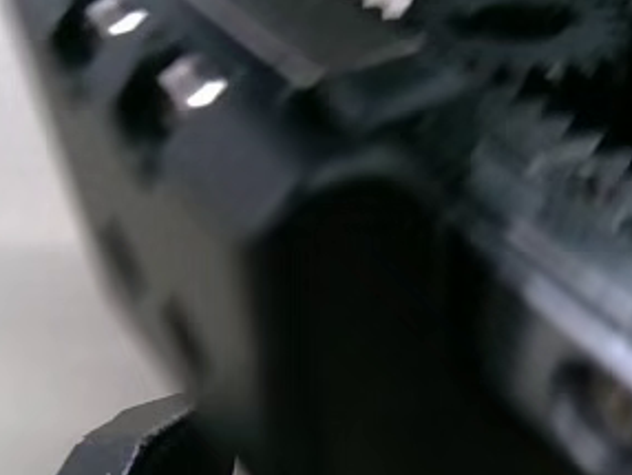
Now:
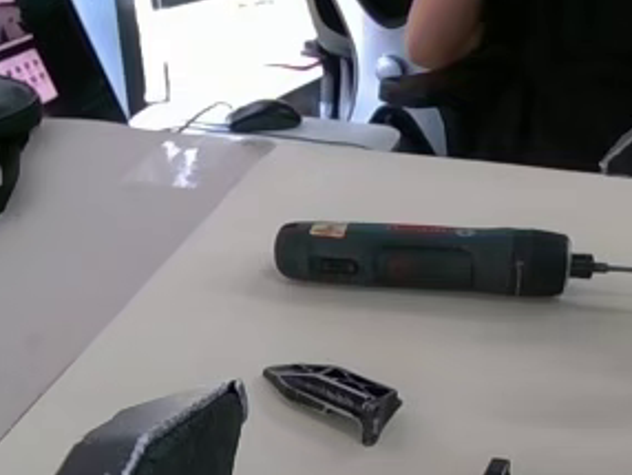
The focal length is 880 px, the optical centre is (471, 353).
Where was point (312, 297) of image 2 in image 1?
out of view
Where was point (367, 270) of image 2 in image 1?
out of view
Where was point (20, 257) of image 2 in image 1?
out of view
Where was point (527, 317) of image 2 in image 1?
out of view
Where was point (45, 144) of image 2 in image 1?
out of view
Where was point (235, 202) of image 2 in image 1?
out of view
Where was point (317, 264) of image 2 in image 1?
out of view
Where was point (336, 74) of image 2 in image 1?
out of view
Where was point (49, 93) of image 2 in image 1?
out of view
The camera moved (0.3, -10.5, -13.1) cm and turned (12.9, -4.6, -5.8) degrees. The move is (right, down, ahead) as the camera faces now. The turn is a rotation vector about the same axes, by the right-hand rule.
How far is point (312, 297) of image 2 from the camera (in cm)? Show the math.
In image 1: out of view, so can't triangulate
Estimated depth ≈ 50.2 cm
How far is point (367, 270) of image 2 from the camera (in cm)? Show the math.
In image 1: out of view, so can't triangulate
Estimated depth ≈ 50.2 cm
